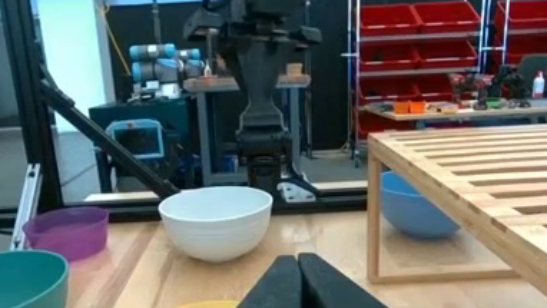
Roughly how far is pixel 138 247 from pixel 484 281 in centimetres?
44.9

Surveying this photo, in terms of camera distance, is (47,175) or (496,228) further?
(47,175)

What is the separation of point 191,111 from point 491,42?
3.174m

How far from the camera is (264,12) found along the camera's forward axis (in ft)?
1.902

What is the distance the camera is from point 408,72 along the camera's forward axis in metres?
4.439

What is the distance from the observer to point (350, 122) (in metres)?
4.756

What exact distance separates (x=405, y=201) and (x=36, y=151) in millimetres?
560

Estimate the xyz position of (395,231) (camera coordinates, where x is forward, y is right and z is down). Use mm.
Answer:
(675, 177, 113)

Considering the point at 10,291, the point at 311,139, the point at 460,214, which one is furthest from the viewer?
the point at 311,139

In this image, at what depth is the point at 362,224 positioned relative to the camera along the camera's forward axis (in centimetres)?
70.8

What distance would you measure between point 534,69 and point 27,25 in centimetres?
355.7

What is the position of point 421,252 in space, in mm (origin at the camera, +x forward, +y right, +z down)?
(593, 188, 127)

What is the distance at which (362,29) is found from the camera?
14.586 ft

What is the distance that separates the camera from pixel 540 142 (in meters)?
0.417

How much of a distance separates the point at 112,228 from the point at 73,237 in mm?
116

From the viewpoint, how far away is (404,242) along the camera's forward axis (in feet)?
2.074

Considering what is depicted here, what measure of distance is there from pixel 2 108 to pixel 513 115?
12.578ft

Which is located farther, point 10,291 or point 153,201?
point 153,201

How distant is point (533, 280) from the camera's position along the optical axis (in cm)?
20.2

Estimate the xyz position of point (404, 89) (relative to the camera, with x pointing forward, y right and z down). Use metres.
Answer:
(4.494, 1.225, -0.597)

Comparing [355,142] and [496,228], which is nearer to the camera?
[496,228]

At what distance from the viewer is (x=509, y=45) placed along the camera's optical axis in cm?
454.5

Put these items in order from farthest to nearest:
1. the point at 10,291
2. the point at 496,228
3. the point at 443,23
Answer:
the point at 443,23
the point at 10,291
the point at 496,228
